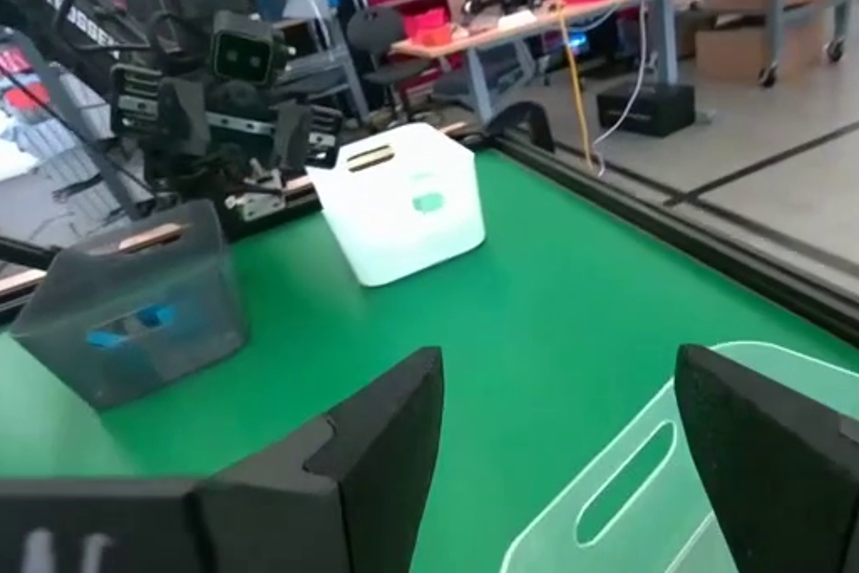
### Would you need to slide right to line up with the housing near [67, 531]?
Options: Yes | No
No

